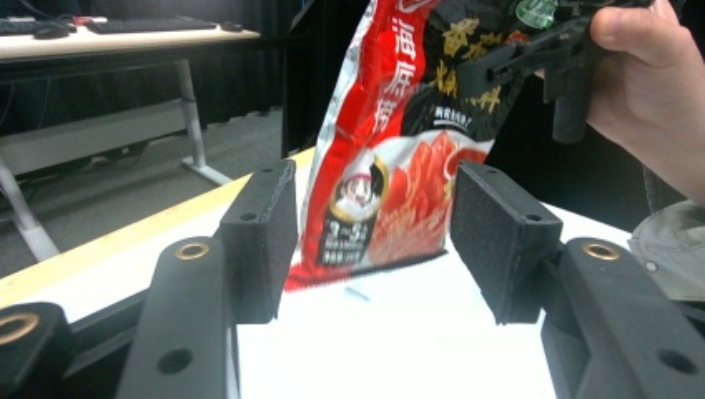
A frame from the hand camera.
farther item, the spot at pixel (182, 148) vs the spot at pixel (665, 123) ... the spot at pixel (182, 148)
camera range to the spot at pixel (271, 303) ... 0.085 metres
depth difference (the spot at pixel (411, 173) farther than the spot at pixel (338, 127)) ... 0.033 metres
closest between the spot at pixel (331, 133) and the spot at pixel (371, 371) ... the spot at pixel (331, 133)
